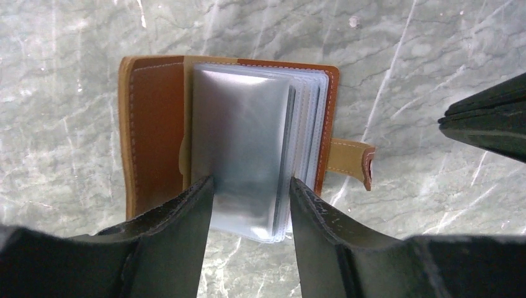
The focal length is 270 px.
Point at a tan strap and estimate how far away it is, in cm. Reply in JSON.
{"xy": [351, 154], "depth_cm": 16.1}
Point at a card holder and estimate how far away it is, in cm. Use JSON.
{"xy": [157, 102], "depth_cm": 12.3}
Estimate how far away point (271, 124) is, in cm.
13.5
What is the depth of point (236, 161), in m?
0.15
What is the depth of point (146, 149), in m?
0.12
